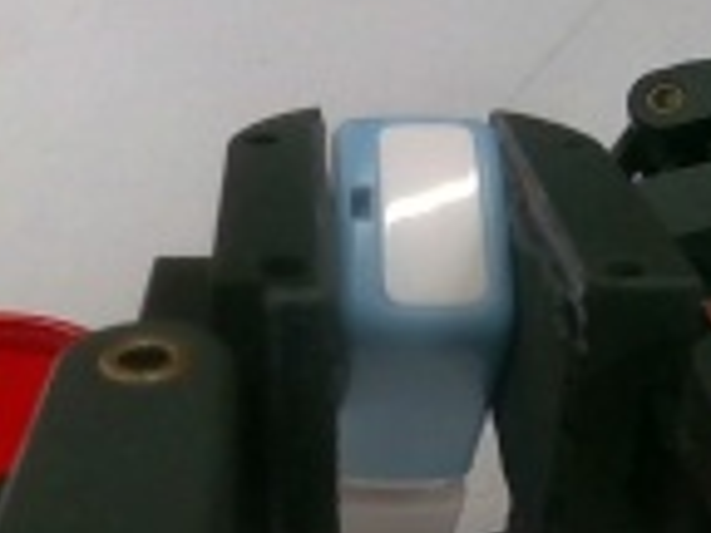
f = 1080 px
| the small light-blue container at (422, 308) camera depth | 9 cm |
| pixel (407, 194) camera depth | 10 cm |
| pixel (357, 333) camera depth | 9 cm |
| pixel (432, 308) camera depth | 9 cm |
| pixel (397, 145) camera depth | 10 cm |
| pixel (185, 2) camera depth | 30 cm |
